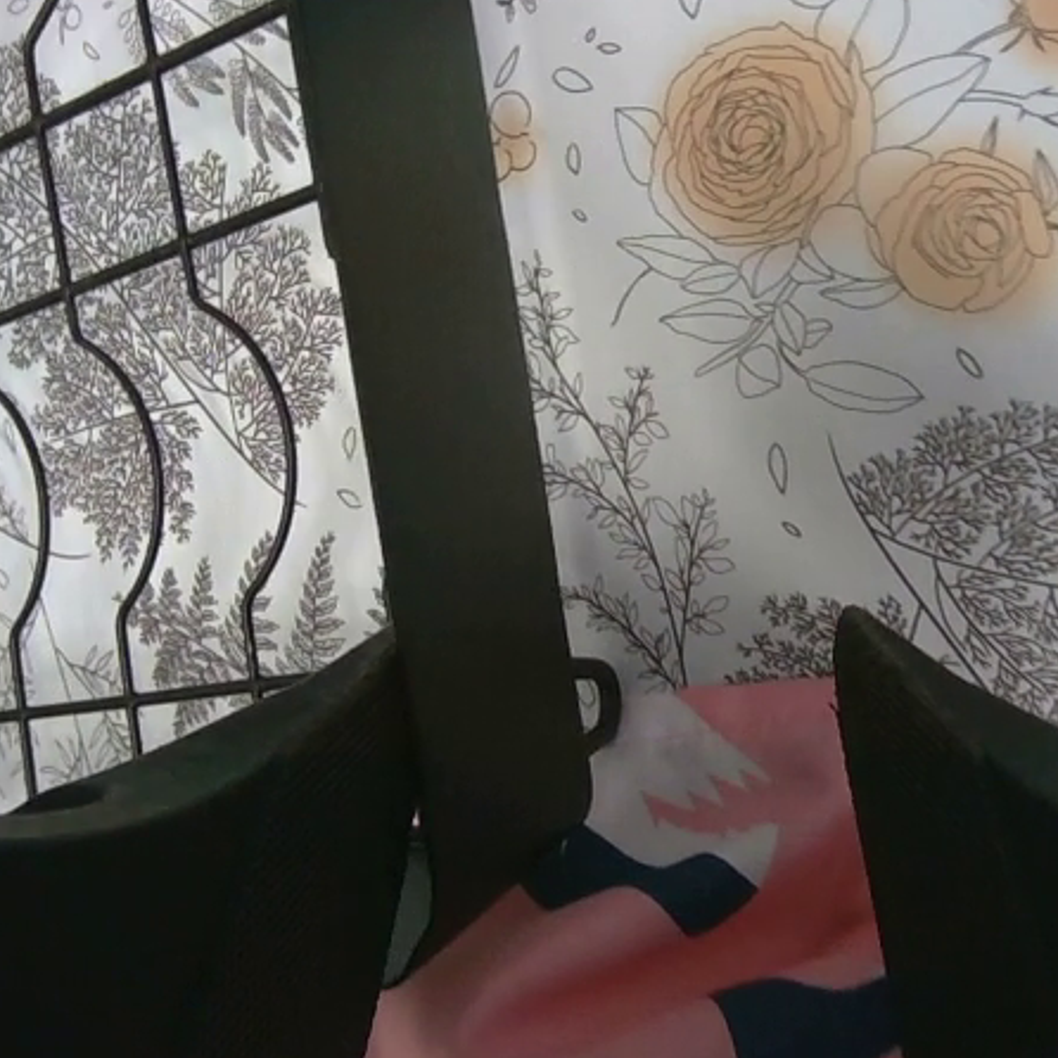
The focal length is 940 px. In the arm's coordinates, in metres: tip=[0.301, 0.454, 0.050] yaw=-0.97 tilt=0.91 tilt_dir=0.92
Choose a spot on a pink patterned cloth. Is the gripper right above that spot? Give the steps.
Pink patterned cloth: pixel (715, 886)
Going straight down, the gripper lands at: (696, 603)
Error right in the image ~ 0.009 m
Error up in the image ~ -0.047 m
Image right, in the arm's axes = (cos(yaw), sin(yaw)) = (cos(-0.97), sin(-0.97)) = (0.565, -0.825)
Image up, in the arm's axes = (-sin(yaw), cos(yaw)) = (0.825, 0.565)
Move = error right * image right + error up * image up = 0.009 * (0.565, -0.825) + (-0.047) * (0.825, 0.565) = (-0.034, -0.034) m
New position = tip + move = (0.301, 0.454) + (-0.034, -0.034) = (0.267, 0.420) m
Length of the move = sqrt((-0.034)**2 + (-0.034)**2) = 0.048 m
Lined up (within 0.02 m)? 0.048 >= 0.02, so no
